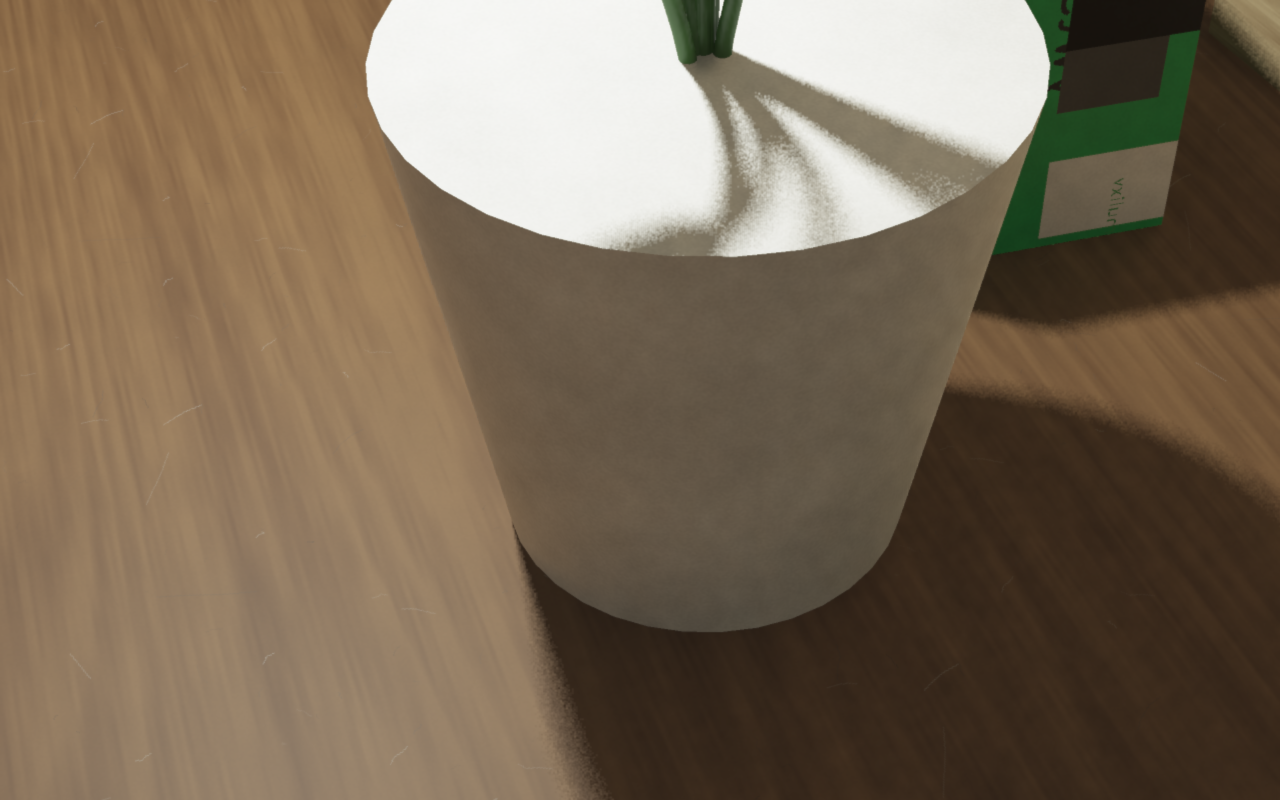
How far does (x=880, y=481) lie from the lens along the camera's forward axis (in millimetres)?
441

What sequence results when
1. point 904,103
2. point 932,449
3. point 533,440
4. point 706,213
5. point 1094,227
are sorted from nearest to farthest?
1. point 706,213
2. point 904,103
3. point 533,440
4. point 932,449
5. point 1094,227

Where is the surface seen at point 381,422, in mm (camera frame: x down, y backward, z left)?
(6, -520, 68)

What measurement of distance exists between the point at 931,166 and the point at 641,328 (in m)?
0.064

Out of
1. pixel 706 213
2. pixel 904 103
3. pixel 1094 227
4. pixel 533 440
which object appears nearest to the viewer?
pixel 706 213

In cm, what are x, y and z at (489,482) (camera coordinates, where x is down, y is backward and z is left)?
(2.1, -50.2, 3.8)

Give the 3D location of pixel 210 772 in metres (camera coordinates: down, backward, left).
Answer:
(0.083, -0.436, 0.095)

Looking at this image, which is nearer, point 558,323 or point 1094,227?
point 558,323

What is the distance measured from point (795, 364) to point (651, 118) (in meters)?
0.057

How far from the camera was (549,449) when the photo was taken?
42.5cm

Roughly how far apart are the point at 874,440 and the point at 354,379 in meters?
0.168

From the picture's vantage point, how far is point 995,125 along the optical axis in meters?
0.391

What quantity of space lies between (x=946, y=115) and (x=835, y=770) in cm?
14.5

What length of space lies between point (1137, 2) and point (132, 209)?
11.71 inches

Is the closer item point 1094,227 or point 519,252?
point 519,252

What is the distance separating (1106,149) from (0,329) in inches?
12.37

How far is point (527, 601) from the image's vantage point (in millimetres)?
471

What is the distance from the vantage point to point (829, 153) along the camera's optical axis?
0.385 meters

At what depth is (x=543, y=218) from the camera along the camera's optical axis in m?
0.371

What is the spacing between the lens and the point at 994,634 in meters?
0.461

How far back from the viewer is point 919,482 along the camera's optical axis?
0.499 m

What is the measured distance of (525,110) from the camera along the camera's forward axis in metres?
0.398
